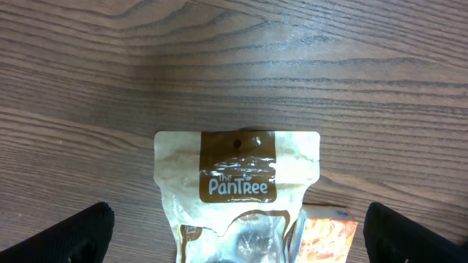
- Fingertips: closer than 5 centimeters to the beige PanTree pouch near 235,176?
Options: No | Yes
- No
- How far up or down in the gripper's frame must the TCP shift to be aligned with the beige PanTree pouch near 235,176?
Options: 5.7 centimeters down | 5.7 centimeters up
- 5.7 centimeters down
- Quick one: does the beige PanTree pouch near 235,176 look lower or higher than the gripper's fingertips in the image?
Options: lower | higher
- higher
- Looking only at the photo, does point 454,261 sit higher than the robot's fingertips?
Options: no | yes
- no
